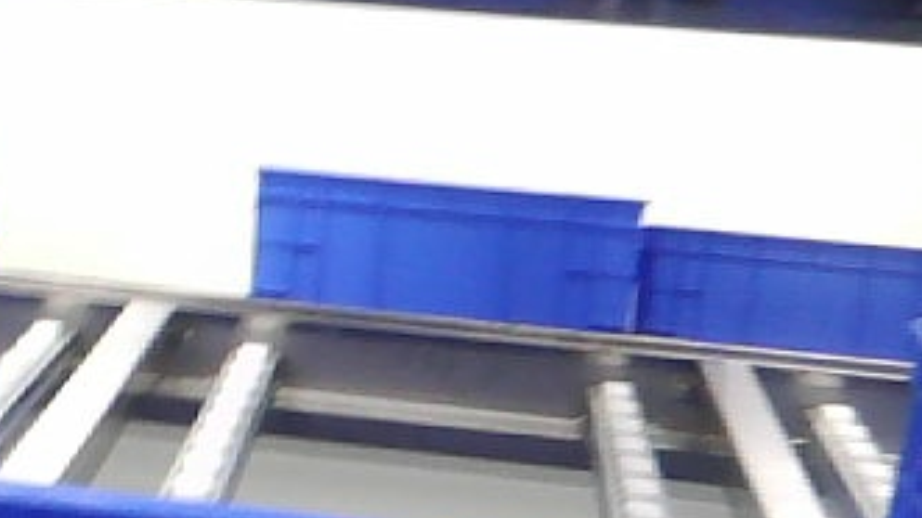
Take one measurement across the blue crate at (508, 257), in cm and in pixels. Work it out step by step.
Physical span ≈ 41.8 cm
Opposite edges: (260, 234), (638, 267)
Apparent span = √((638 - 260)² + (267 - 234)²) = 379 px
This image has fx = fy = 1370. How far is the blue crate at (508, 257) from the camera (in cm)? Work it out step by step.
Depth = focal length × physical span / apparent span = 1370 × 41.8 / 379 = 151.1 cm
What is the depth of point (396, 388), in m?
1.18
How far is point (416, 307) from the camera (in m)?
1.54
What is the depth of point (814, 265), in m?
1.80
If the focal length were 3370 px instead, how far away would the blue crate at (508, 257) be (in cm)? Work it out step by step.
Depth = focal length × physical span / apparent span = 3370 × 41.8 / 379 = 371.7 cm
